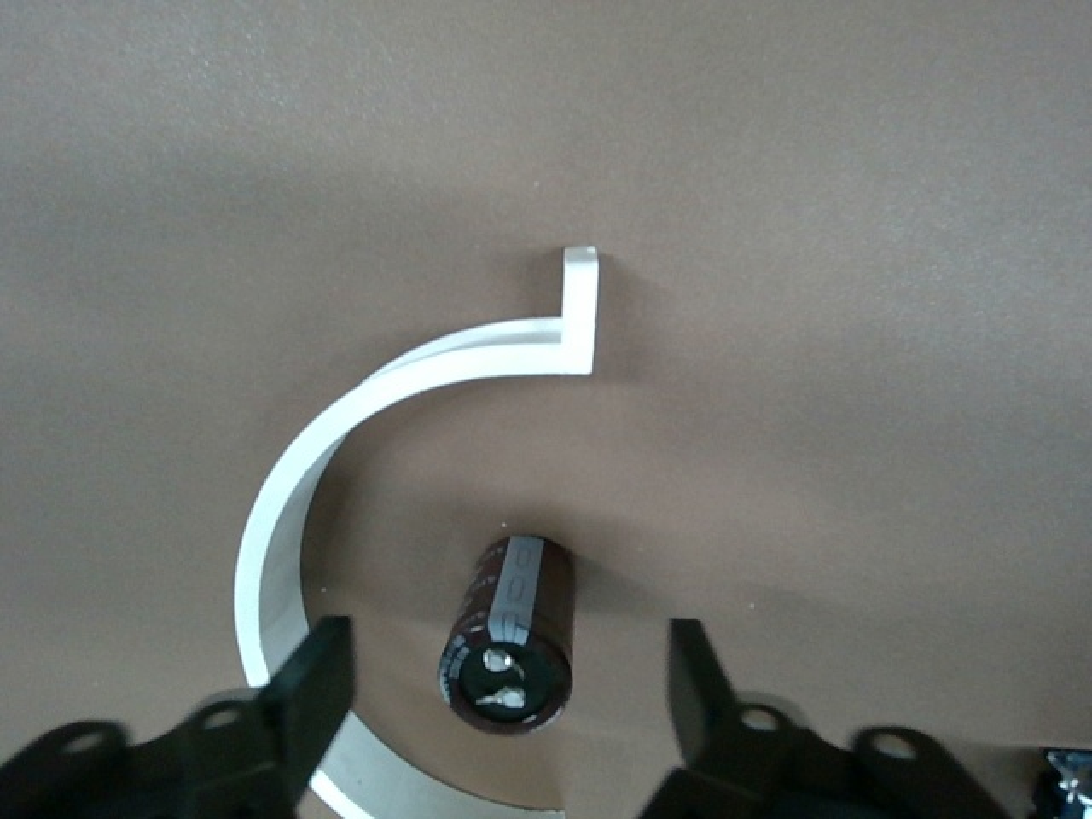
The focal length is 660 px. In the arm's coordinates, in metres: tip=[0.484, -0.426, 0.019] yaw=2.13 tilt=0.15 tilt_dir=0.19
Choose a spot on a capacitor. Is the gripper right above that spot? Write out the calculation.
Capacitor: pixel (512, 635)
Spot straight below the gripper: (509, 666)
Gap right in the picture ≈ 0.003 m
Gap up in the picture ≈ 0.020 m
Picture right, in the arm's axes = (cos(yaw), sin(yaw)) = (cos(2.13), sin(2.13)) = (-0.531, 0.848)
Picture up, in the arm's axes = (-sin(yaw), cos(yaw)) = (-0.848, -0.531)
Move = gap right × picture right + gap up × picture up = 0.003 × (-0.531, 0.848) + 0.020 × (-0.848, -0.531) = (-0.019, -0.008) m
New position = tip + move = (0.484, -0.426) + (-0.019, -0.008) = (0.465, -0.434) m
Distance to move = √((-0.019)² + (-0.008)²) = 0.021 m
Lined up (within 0.02 m)? 0.021 ≥ 0.02, so no
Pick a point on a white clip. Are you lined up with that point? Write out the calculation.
White clip: pixel (330, 446)
Spot straight below the gripper: (509, 666)
Gap right in the picture ≈ -0.041 m
Gap up in the picture ≈ 0.057 m
Picture right, in the arm's axes = (cos(yaw), sin(yaw)) = (cos(2.13), sin(2.13)) = (-0.531, 0.848)
Picture up, in the arm's axes = (-sin(yaw), cos(yaw)) = (-0.848, -0.531)
Move = gap right × picture right + gap up × picture up = -0.041 × (-0.531, 0.848) + 0.057 × (-0.848, -0.531) = (-0.027, -0.065) m
New position = tip + move = (0.484, -0.426) + (-0.027, -0.065) = (0.457, -0.491) m
Distance to move = √((-0.027)² + (-0.065)²) = 0.070 m
Lined up (within 0.02 m)? 0.070 ≥ 0.02, so no
